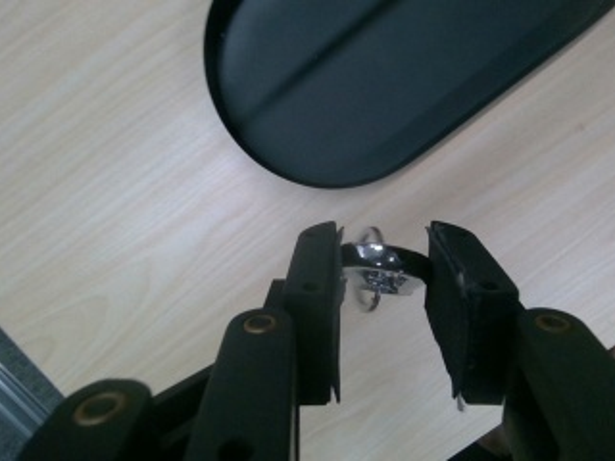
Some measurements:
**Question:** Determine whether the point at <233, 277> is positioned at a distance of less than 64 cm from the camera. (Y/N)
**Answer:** Y

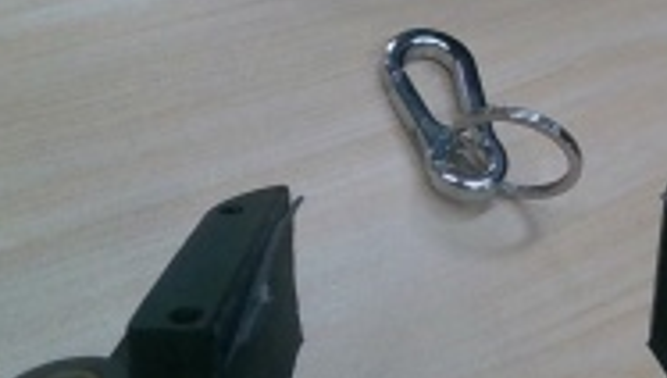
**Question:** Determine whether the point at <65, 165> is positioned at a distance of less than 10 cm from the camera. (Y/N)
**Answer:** N

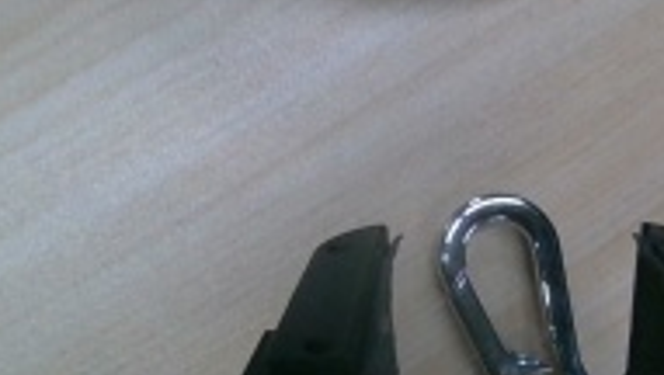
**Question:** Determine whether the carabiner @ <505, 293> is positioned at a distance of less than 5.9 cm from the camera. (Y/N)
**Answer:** N

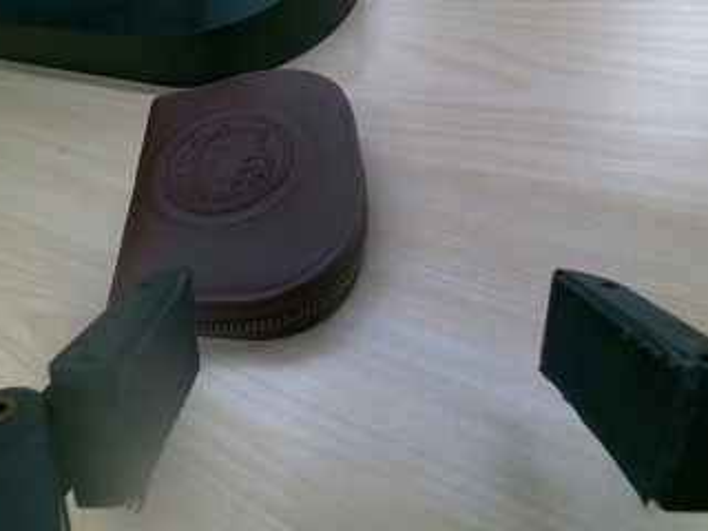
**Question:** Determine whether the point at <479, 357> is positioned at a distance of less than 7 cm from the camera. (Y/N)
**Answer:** N

